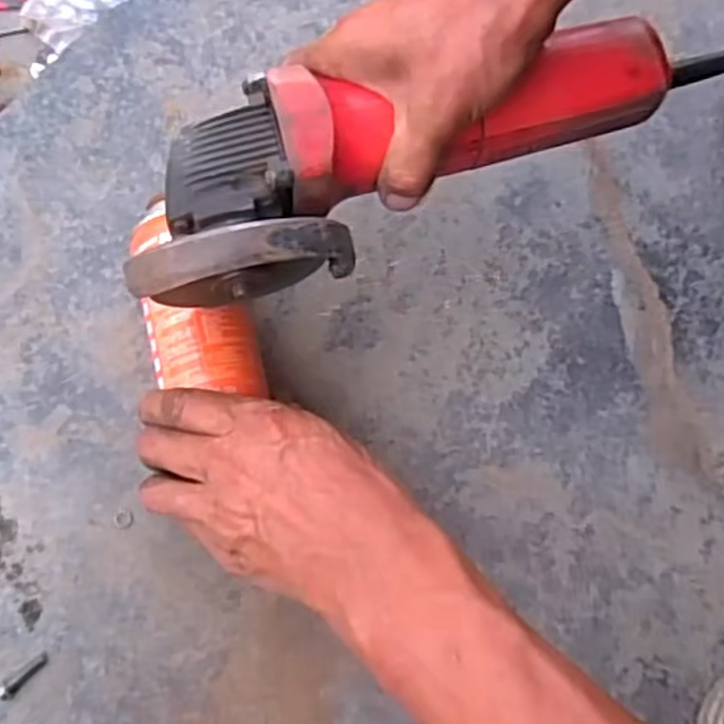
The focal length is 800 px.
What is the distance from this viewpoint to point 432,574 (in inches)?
13.22

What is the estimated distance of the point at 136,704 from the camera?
0.422 metres

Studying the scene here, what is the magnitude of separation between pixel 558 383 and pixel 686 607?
0.135 metres

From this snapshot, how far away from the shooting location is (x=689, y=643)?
1.531 ft

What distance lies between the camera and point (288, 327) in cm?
49.0

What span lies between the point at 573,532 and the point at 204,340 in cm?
23.3

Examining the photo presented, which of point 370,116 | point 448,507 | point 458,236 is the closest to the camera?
point 370,116

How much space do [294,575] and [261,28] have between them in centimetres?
38.9

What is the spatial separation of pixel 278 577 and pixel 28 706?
16.9cm

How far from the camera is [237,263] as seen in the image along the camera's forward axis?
33.4 centimetres

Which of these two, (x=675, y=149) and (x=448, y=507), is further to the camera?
(x=675, y=149)

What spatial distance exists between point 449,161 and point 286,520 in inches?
7.68

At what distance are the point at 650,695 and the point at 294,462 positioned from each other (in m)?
0.235

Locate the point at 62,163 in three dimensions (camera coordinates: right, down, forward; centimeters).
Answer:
(-20.3, -13.4, 50.7)

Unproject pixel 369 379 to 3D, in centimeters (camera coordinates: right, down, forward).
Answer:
(0.2, 1.0, 48.9)

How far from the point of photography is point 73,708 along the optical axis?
0.417 metres

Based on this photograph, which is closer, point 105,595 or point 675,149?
point 105,595

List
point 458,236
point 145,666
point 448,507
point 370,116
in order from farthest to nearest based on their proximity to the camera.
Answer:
1. point 458,236
2. point 448,507
3. point 145,666
4. point 370,116

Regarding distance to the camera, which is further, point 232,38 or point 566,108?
point 232,38

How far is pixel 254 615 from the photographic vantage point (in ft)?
1.452

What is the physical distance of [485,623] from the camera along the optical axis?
321mm

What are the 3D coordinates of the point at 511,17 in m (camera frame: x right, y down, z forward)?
(0.063, -0.150, 0.348)

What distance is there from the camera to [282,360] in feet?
1.585
